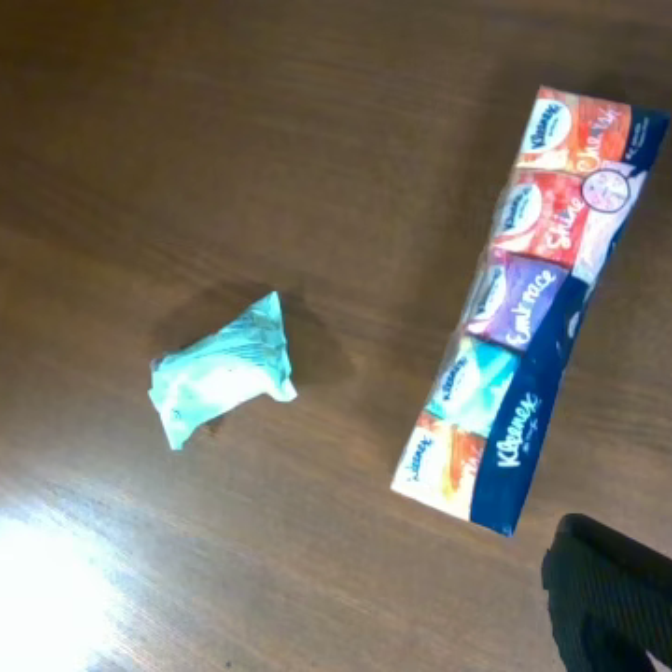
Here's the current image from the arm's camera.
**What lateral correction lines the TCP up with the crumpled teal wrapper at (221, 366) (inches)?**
1 in to the left.

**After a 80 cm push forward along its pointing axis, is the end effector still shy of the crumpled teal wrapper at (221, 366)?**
No

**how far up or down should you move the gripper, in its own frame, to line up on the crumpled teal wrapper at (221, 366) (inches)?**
5 in down.

